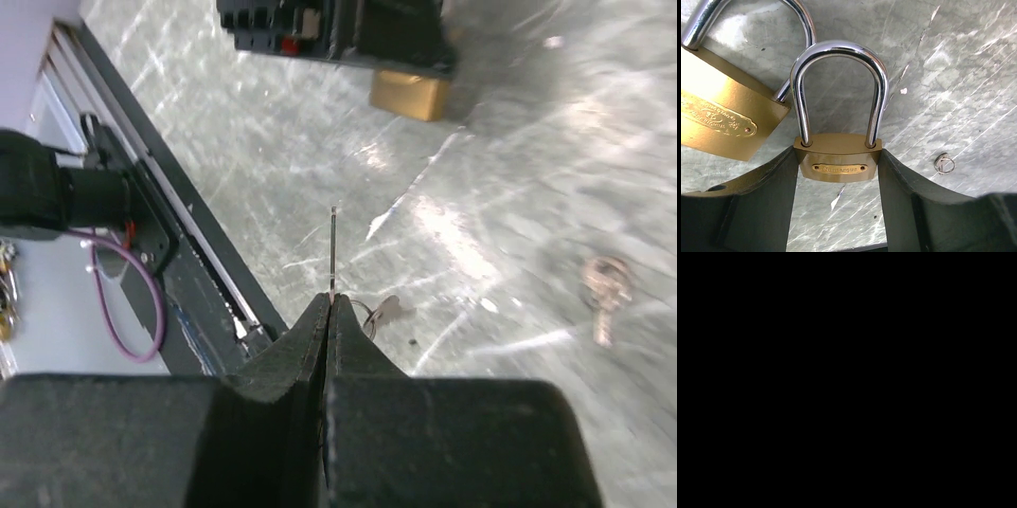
Tell me the sideways offset of the larger padlock at (719, 118) relative to the end effector. Roughly is fine. Spell it out.
Answer:
left: six centimetres
